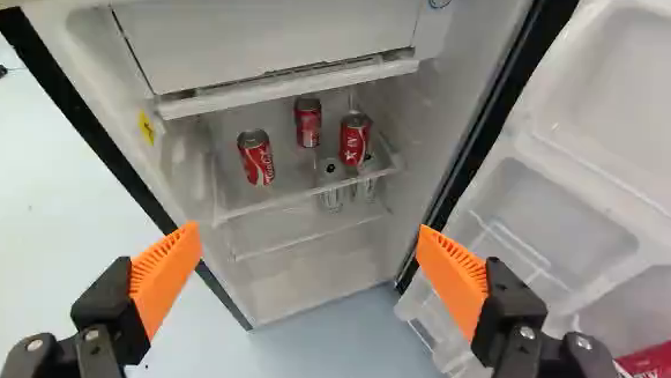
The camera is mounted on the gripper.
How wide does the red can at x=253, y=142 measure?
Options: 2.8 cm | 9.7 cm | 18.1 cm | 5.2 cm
5.2 cm
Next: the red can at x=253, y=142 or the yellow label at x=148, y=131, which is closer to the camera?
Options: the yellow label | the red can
the yellow label
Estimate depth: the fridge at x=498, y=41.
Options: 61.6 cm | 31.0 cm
31.0 cm
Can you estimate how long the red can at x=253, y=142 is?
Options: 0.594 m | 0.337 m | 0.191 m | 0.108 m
0.108 m
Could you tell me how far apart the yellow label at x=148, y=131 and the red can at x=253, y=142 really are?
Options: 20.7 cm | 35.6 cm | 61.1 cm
20.7 cm
